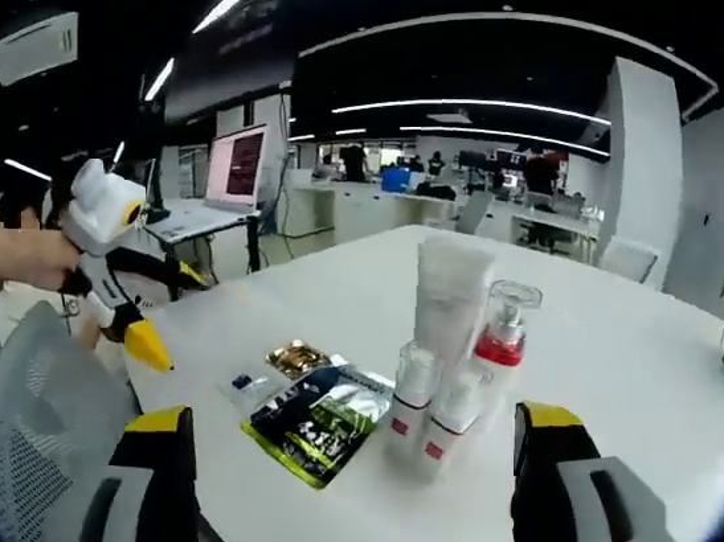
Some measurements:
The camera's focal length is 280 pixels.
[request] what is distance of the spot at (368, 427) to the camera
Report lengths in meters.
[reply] 0.249 m from the camera.
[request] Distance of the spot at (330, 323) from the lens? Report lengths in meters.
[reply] Approximately 0.448 m.
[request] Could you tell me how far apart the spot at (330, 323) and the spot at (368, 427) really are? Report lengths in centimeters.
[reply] Approximately 22.0 cm.
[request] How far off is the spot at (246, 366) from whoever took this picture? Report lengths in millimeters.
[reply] That's 333 mm.
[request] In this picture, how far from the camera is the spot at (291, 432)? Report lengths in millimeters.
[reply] Estimated at 236 mm.
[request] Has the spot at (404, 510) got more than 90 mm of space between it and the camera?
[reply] Yes.
